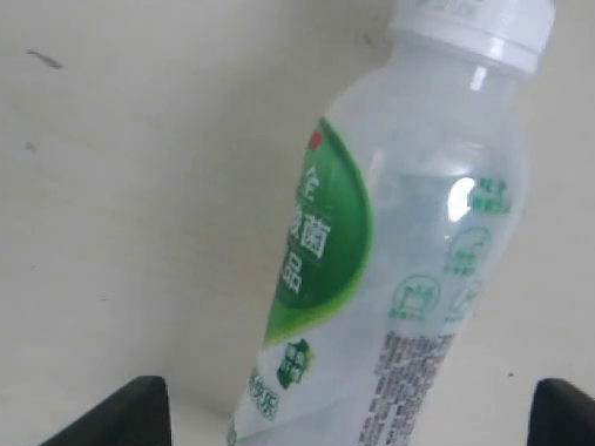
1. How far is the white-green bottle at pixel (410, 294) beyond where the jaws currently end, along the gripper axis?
3.3 cm
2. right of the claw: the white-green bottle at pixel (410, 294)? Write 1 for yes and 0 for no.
1
